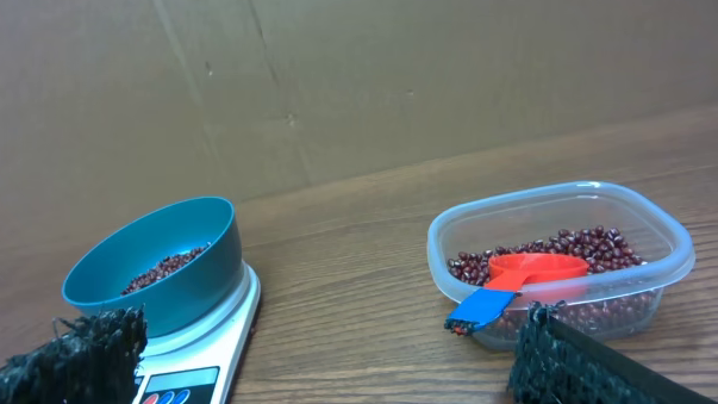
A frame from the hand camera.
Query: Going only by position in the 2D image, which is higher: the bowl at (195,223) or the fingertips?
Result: the bowl at (195,223)
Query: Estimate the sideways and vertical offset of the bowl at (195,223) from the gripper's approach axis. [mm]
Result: 162 mm left, 152 mm down
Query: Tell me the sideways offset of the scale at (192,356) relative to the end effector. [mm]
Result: 124 mm left
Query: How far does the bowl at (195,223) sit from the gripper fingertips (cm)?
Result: about 38.6 cm
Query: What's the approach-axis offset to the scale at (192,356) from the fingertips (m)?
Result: about 0.171 m
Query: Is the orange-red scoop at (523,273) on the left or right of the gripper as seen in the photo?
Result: right
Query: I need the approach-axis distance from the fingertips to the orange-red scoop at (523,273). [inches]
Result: about 5.4 in
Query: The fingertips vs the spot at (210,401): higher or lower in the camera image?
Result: higher
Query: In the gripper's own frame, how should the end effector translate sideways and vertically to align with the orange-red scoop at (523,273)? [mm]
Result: 124 mm right, 85 mm down
